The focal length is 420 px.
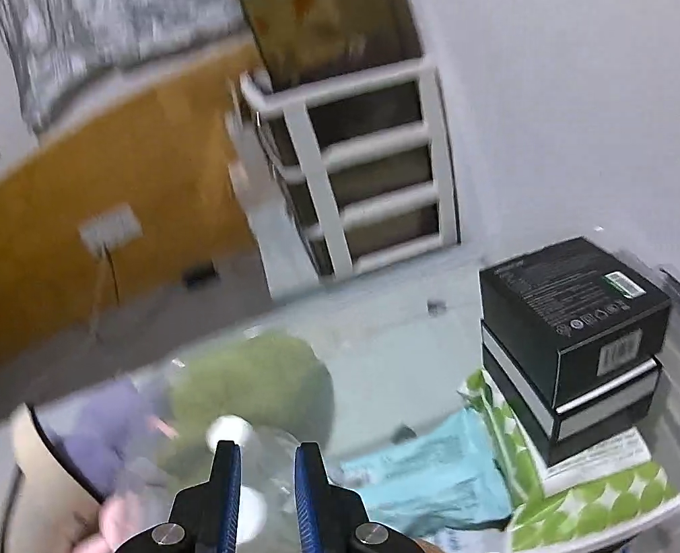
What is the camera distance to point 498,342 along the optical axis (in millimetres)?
277

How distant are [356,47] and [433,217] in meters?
0.27

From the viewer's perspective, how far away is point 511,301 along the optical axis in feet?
0.80

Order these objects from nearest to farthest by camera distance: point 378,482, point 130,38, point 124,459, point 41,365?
point 378,482, point 124,459, point 130,38, point 41,365

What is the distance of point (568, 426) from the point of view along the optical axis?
0.683 feet

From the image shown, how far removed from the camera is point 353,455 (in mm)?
395

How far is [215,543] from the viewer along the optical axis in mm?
63

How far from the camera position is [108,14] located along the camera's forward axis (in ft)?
2.46

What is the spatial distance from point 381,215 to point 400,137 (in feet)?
0.39

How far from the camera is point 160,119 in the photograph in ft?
2.98

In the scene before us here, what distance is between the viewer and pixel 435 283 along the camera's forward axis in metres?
0.58

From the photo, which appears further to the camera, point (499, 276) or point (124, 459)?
point (124, 459)

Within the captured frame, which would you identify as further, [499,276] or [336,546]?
[499,276]

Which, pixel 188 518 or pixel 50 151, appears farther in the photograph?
pixel 50 151

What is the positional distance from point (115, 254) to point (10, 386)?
1.842 ft

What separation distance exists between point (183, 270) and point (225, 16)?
27.94 inches

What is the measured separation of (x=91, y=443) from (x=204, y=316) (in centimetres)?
60.0

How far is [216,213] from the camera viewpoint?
107.1cm

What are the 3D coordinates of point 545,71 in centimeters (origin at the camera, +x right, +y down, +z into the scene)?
(18.0, -18.0, 29.3)

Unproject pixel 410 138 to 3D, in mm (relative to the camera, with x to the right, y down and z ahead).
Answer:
(98, -187, 534)

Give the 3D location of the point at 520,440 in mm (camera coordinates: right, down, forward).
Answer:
(130, 107, 254)

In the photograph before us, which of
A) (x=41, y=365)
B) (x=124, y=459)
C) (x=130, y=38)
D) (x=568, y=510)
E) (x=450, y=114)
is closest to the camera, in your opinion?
(x=568, y=510)

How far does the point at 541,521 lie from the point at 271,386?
0.26 m
